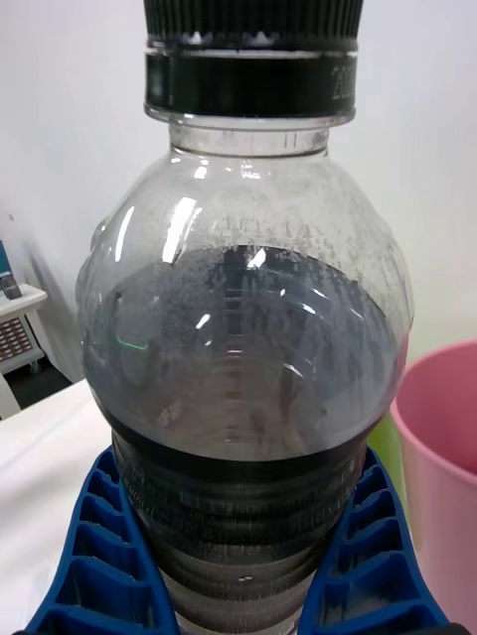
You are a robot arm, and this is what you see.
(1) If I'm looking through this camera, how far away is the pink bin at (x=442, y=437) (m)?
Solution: Approximately 0.323 m
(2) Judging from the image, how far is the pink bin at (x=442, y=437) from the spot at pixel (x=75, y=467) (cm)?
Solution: Approximately 55.3 cm
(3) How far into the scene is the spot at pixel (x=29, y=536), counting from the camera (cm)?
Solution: Approximately 52.0 cm
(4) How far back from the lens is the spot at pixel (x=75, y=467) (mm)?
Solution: Approximately 634 mm
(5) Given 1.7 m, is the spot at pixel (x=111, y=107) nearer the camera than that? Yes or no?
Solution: Yes
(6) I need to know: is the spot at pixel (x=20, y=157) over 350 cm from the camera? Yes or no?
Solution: No
